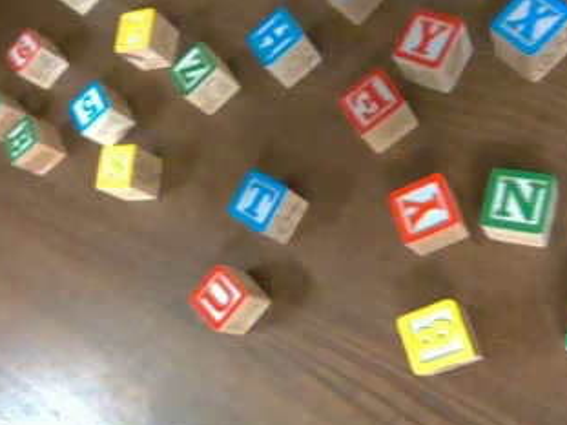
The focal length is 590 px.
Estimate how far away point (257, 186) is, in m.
0.354
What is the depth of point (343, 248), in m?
0.356
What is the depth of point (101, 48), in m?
0.486
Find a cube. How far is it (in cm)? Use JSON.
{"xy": [438, 338], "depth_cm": 29.0}
